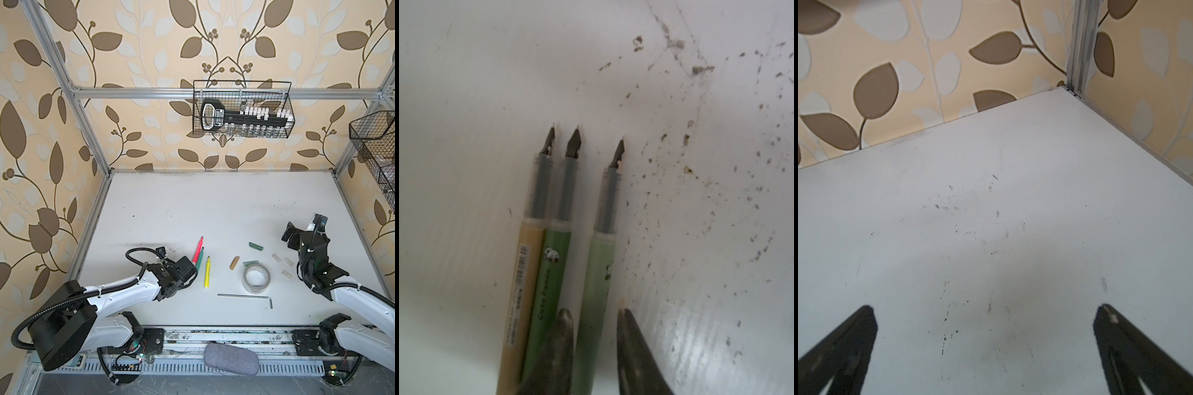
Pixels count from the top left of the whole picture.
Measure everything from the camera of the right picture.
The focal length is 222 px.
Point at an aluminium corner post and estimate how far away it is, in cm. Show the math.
Location: (1081, 41)
Edge pixels: (1069, 45), (1093, 49)
Span in pixels = √((1093 − 1069)² + (49 − 45)²) = 24 px
True span ≈ 5.0 cm
Depth = focal length × true span ÷ span in pixels = 222 × 5.0 ÷ 24 = 46.2 cm
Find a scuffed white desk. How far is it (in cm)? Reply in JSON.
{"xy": [969, 222], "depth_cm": 29.9}
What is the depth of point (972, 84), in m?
0.48
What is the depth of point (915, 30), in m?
0.39
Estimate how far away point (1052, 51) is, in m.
0.48
